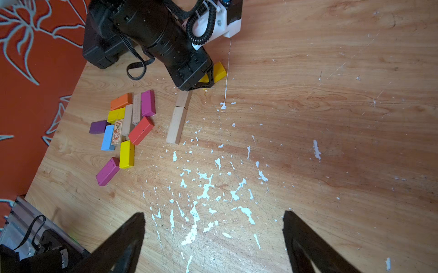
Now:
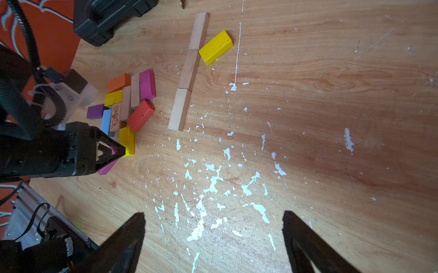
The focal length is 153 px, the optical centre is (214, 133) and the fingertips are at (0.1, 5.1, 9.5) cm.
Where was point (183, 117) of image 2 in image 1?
[180, 131]
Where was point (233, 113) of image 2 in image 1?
[223, 128]
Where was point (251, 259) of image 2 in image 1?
[239, 258]
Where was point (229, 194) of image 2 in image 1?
[220, 199]
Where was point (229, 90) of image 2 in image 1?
[219, 109]
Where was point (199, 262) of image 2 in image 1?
[192, 264]
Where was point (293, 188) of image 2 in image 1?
[274, 191]
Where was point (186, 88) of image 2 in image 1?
[182, 106]
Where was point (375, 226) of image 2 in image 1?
[340, 221]
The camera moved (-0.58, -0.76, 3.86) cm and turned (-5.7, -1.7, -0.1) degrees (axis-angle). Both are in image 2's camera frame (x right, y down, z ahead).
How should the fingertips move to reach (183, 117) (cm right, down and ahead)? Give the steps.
Same point in image 1: (180, 131)
Lens distortion: small
Corrected for the turn = (180, 131) rotated by (5.7, 1.7, 0.1) degrees = (185, 116)
Shift in x = 185 - 183 = 2 px, too small to triangulate
Depth by eye ≈ 28.8 cm
Right of the camera ≈ -5.8 cm
Down from the camera ≈ -2.8 cm
From the fingertips = (right, down, depth) - fingertips = (-5.8, -2.8, 28.8) - (0.1, 5.1, 9.5) = (-5.9, -7.9, 19.3) cm
If I closed now, would that point be between the fingertips? no
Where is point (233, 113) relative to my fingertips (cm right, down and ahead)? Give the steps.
Same point in image 1: (223, 128)
Lens distortion: small
Corrected for the turn = (223, 128) rotated by (5.7, 1.7, 0.1) degrees = (228, 113)
Shift in x = 228 - 233 = -5 px, too small to triangulate
Depth by eye ≈ 26.0 cm
Right of the camera ≈ 3.3 cm
Down from the camera ≈ -3.2 cm
From the fingertips = (right, down, depth) - fingertips = (3.3, -3.2, 26.0) - (0.1, 5.1, 9.5) = (3.2, -8.3, 16.5) cm
If I closed now, would that point be between the fingertips? no
